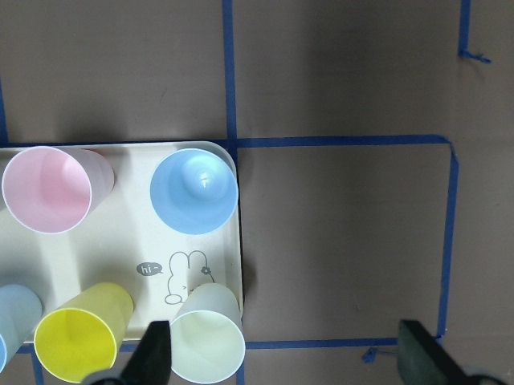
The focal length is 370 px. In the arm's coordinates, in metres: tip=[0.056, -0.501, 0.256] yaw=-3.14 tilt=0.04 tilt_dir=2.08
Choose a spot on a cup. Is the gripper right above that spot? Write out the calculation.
Cup: at (52, 186)
Spot straight below the gripper: (267, 212)
Offset right in the image ~ -0.212 m
Offset up in the image ~ 0.038 m
Image right, in the arm's axes = (cos(yaw), sin(yaw)) = (cos(-3.14), sin(-3.14)) = (-1.000, -0.002)
Image up, in the arm's axes = (-sin(yaw), cos(yaw)) = (0.002, -1.000)
Move = offset right * image right + offset up * image up = -0.212 * (-1.000, -0.002) + 0.038 * (0.002, -1.000) = (0.212, -0.038) m
Goal = tip + move = (0.056, -0.501) + (0.212, -0.038) = (0.268, -0.539) m
Length of the move = sqrt(0.212**2 + (-0.038)**2) = 0.215 m
Lined up (within 0.02 m)? 0.215 >= 0.02, so no
